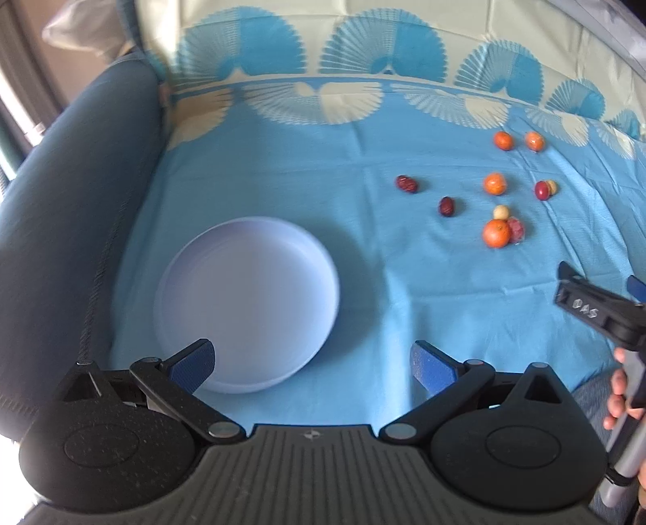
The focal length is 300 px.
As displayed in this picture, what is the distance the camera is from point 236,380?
0.28 meters

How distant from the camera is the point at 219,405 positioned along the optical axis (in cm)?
27.3

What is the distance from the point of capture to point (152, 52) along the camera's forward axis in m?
0.42

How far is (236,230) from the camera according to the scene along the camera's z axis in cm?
35.6

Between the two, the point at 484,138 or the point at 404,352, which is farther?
the point at 484,138

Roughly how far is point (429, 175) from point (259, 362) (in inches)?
13.87

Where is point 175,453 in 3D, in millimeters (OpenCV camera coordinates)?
(-29, 38, 49)

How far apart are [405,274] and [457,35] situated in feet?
1.79

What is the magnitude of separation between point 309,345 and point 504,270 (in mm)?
265

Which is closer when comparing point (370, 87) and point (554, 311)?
point (554, 311)

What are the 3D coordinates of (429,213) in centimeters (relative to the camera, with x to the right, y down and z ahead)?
(15.6, -7.6, 38.3)

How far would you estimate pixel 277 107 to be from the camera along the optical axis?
0.51 meters

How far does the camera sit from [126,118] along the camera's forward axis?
1.229 feet

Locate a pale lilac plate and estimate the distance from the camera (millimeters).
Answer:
(246, 299), 325 millimeters

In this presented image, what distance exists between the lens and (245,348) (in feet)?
0.98

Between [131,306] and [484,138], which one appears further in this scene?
[484,138]

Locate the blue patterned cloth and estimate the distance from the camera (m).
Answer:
[404,291], 0.327 m

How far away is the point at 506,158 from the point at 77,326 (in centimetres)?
68.7

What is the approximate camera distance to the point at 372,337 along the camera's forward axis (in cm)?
30.5
